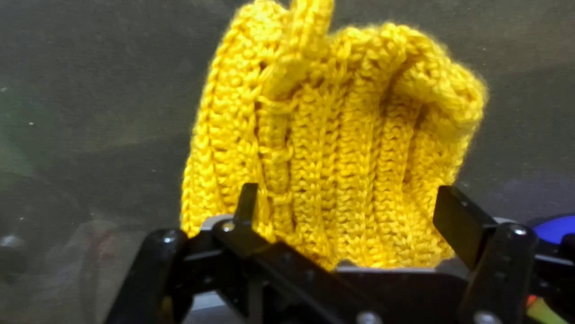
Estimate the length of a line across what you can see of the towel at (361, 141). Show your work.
Actual size ≈ 13.6 cm
Opposite edges: (200, 106), (461, 164)
Size in the image = √((461 − 200)² + (164 − 106)²) = 267 px
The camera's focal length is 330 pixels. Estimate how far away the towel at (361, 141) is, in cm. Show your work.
Distance = focal length × actual size ÷ size in the image = 330 × 13.6 ÷ 267 = 16.8 cm
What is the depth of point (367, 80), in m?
0.15
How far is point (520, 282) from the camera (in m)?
0.08
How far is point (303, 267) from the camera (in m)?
0.09
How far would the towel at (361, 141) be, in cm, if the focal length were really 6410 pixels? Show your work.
Distance = focal length × actual size ÷ size in the image = 6410 × 13.6 ÷ 267 = 326.5 cm
